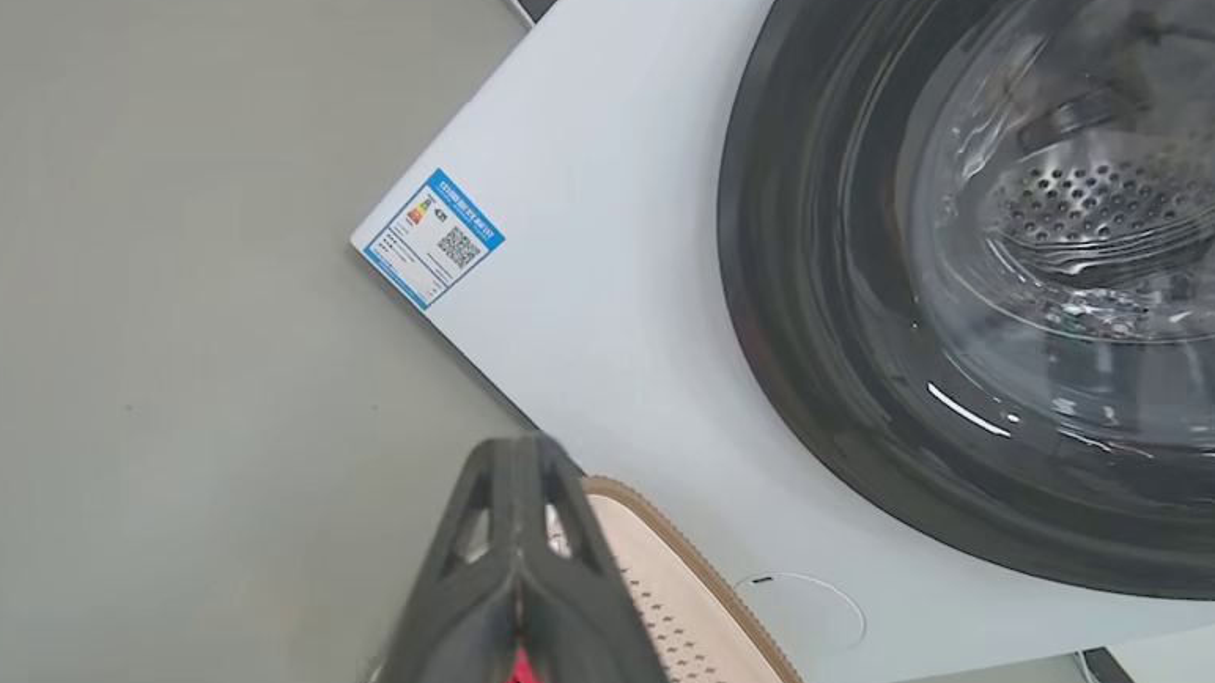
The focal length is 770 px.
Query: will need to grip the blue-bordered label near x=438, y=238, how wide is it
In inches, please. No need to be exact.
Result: 3 in wide.
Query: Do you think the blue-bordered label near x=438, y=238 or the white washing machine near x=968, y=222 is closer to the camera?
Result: The nearer one is the white washing machine.
